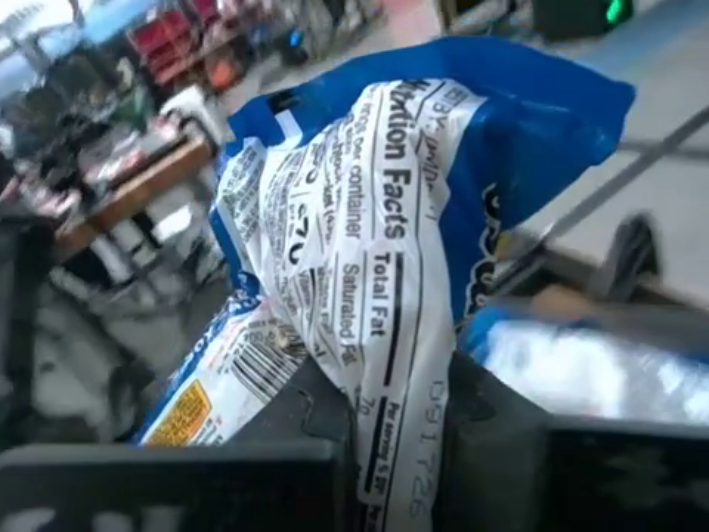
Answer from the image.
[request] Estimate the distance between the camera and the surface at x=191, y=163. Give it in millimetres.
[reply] 1431 mm
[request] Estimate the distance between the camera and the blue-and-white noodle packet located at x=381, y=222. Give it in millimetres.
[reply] 79 mm
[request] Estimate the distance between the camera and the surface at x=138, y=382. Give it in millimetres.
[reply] 464 mm
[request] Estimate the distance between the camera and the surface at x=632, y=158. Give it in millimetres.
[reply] 1911 mm
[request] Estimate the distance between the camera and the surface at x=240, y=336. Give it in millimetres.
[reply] 123 mm
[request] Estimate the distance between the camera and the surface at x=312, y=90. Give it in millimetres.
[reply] 117 mm
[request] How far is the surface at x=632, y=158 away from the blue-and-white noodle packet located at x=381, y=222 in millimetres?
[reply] 2156 mm
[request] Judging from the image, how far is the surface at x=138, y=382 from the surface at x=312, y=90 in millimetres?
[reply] 434 mm
